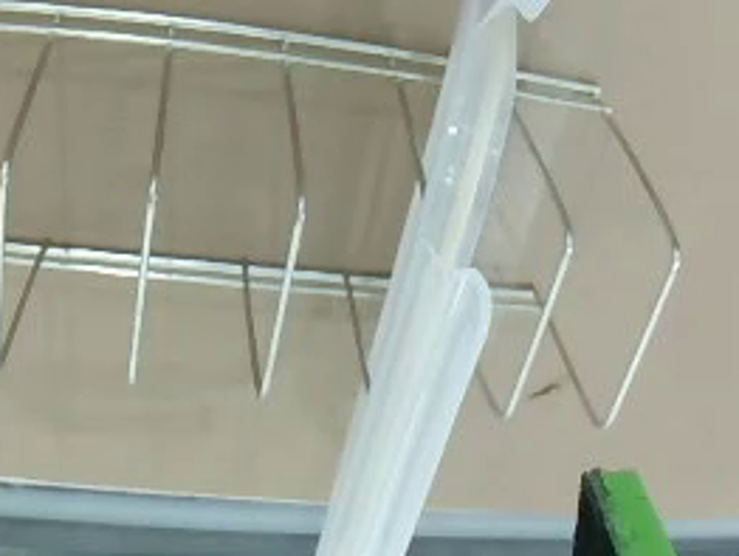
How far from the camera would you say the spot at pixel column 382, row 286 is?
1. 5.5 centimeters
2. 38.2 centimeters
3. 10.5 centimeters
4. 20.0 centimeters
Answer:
2
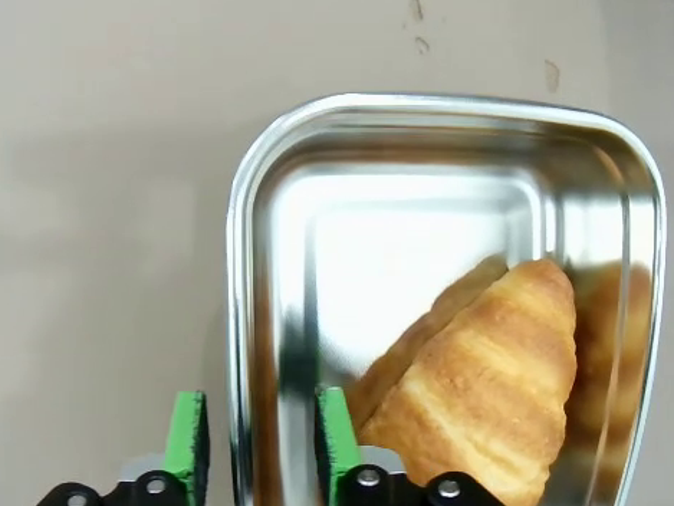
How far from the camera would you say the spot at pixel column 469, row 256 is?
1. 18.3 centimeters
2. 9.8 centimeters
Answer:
1
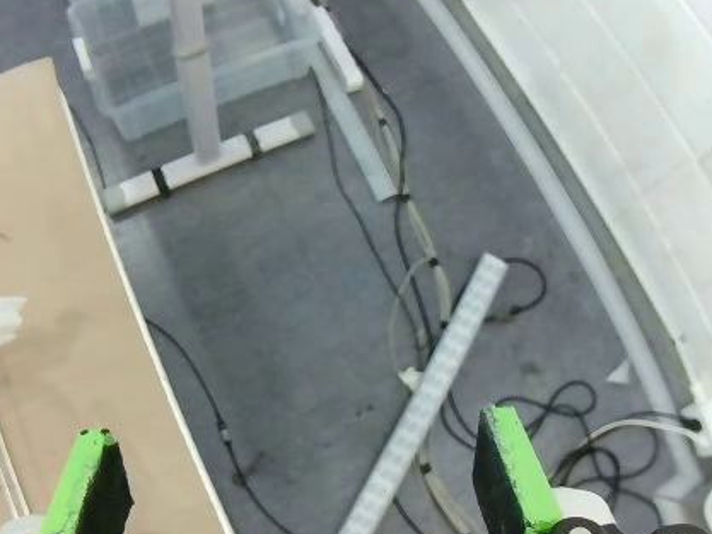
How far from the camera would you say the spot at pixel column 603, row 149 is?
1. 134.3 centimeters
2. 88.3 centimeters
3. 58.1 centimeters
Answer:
1
